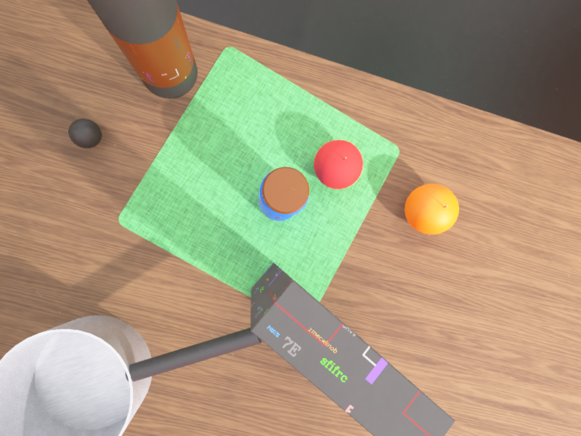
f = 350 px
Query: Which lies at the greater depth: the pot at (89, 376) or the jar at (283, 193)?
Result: The pot.
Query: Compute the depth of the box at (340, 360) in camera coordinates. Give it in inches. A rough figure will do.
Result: About 12 in.
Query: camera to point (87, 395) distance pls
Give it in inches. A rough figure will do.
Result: About 20 in.
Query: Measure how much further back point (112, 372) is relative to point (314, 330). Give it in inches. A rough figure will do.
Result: About 9 in.
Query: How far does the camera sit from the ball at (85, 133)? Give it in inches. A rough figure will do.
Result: About 20 in.
